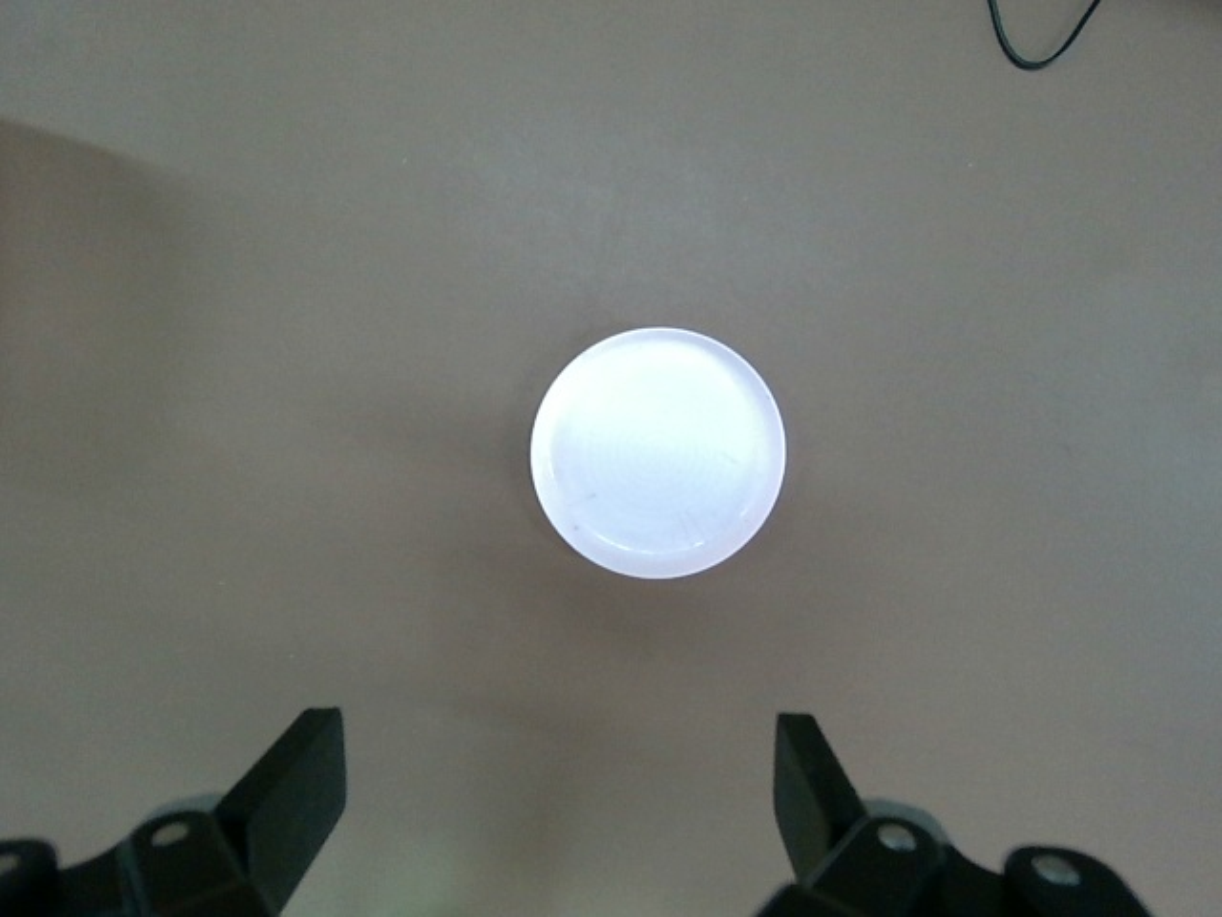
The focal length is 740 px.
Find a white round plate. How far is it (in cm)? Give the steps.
Position in the image: (659, 434)
Opposite edges: (531, 453), (783, 453)
Apparent size = 783 - 531 = 252 px
True size ~ 18.4 cm
Depth = focal length * true size / apparent size = 740 * 18.4 / 252 = 54.0 cm
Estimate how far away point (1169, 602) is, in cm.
57.2
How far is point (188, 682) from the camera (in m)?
0.59
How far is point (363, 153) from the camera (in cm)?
51.5
